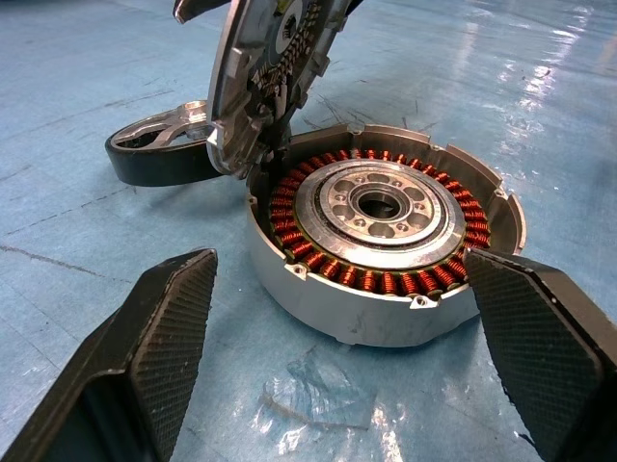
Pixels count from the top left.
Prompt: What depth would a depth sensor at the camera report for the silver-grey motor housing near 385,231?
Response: 126 mm

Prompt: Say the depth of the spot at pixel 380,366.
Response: 115 mm

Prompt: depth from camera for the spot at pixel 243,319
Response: 125 mm

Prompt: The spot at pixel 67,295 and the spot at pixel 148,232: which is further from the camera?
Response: The spot at pixel 148,232

